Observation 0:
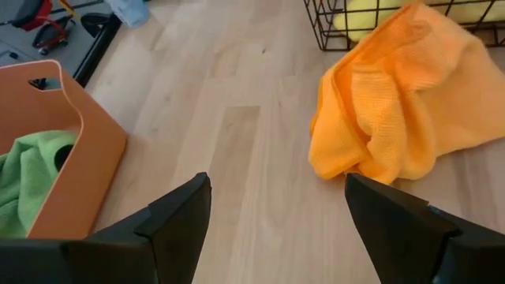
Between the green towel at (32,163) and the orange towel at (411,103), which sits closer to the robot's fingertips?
The orange towel.
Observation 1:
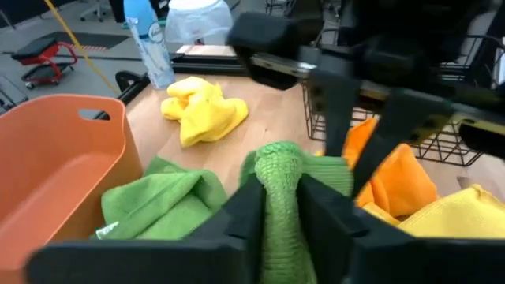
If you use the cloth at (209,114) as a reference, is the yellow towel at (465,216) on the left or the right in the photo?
Right.
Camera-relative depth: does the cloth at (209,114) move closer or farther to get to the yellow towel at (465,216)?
Closer.
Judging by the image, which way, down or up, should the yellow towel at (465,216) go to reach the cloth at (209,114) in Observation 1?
Up.
